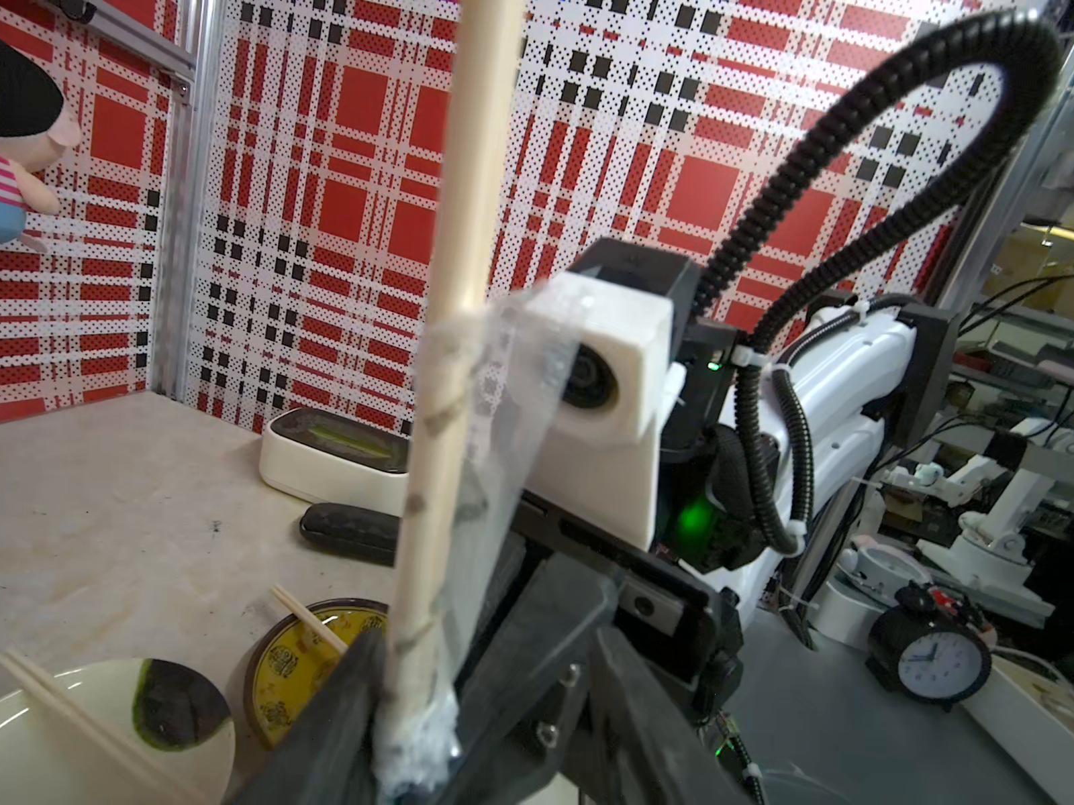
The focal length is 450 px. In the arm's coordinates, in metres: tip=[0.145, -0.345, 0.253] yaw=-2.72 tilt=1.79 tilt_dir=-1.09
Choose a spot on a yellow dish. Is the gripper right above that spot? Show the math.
Yellow dish: pixel (288, 673)
Going straight down, the gripper lands at: (474, 694)
Gap right in the picture ≈ -0.091 m
Gap up in the picture ≈ 0.205 m
Picture right, in the arm's axes = (cos(yaw), sin(yaw)) = (cos(-2.72), sin(-2.72)) = (-0.912, -0.409)
Picture up, in the arm's axes = (-sin(yaw), cos(yaw)) = (0.409, -0.912)
Move = gap right × picture right + gap up × picture up = -0.091 × (-0.912, -0.409) + 0.205 × (0.409, -0.912) = (0.167, -0.150) m
Goal = tip + move = (0.145, -0.345) + (0.167, -0.150) = (0.312, -0.495) m
Length of the move = √(0.167² + (-0.150)²) = 0.224 m
Lined up (within 0.02 m)? 0.224 ≥ 0.02, so no
